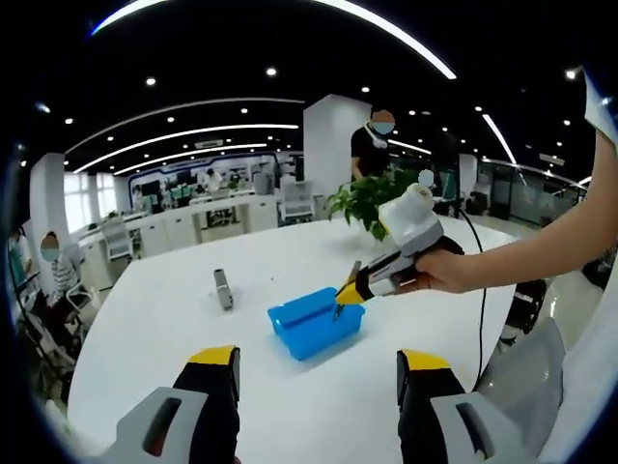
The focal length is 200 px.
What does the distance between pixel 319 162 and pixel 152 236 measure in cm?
291.7

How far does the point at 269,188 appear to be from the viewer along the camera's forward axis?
10.965ft

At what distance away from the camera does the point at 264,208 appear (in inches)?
106.42

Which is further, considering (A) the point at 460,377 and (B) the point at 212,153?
(B) the point at 212,153

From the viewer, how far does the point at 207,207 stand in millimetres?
2475

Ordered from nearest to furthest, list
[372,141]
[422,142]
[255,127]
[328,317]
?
[328,317], [372,141], [255,127], [422,142]

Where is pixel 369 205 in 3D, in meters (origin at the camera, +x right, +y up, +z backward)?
(0.184, 0.174, -0.738)

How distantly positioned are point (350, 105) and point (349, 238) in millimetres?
2947

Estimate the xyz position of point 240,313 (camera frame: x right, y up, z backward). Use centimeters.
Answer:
(-19.6, -15.2, -46.2)

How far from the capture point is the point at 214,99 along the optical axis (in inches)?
92.75

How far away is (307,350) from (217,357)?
27.7 cm

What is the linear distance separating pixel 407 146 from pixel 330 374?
593.6 cm

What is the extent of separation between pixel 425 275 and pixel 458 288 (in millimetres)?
56

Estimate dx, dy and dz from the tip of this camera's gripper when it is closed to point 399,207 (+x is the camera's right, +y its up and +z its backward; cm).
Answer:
(9.0, 11.1, -11.0)

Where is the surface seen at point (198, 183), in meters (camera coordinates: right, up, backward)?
(-3.211, 1.812, -4.470)

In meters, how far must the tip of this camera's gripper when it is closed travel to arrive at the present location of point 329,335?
0.260

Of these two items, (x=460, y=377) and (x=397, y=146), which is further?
(x=397, y=146)

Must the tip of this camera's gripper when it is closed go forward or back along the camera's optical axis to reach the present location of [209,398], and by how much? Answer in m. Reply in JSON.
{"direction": "back", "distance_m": 0.061}

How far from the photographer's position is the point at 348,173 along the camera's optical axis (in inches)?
120.03

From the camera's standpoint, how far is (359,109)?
2804 mm

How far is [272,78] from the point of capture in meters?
2.229

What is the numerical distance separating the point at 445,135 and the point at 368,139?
0.831 m

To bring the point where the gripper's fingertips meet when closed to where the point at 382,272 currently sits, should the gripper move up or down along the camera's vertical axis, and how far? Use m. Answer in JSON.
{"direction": "up", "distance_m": 0.032}

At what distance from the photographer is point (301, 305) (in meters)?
0.442

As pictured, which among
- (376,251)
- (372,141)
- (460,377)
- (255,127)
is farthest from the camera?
(255,127)

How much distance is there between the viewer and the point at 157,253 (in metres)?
2.005
